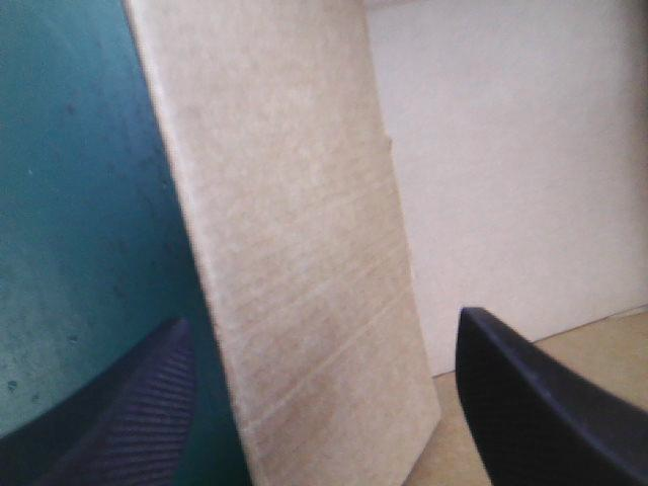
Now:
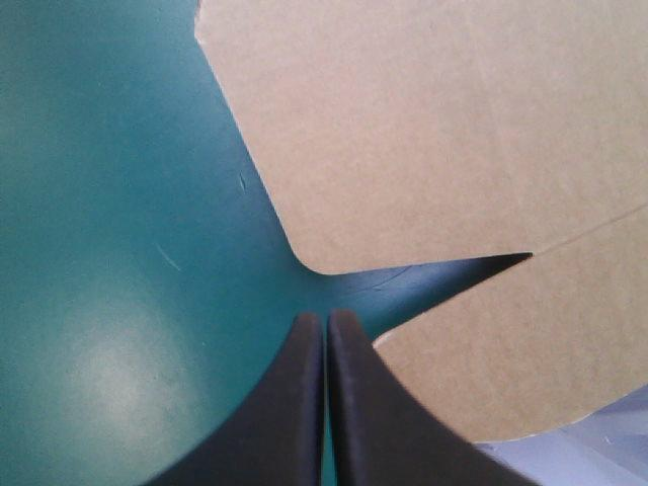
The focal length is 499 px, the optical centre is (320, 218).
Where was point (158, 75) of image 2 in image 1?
out of view
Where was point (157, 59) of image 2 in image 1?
out of view
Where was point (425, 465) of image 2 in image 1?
on the gripper
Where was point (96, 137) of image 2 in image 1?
out of view
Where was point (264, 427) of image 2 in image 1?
on the gripper
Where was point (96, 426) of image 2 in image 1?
out of view
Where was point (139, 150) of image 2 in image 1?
out of view
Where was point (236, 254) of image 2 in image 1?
out of view
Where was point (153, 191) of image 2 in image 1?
out of view
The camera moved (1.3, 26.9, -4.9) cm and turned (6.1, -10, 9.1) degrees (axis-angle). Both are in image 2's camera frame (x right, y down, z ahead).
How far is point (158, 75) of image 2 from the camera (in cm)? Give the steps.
Match in image 1: out of view, so can't triangulate
Estimated depth ≈ 26.2 cm
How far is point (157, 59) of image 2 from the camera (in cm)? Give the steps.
Match in image 1: out of view, so can't triangulate
Estimated depth ≈ 26.3 cm
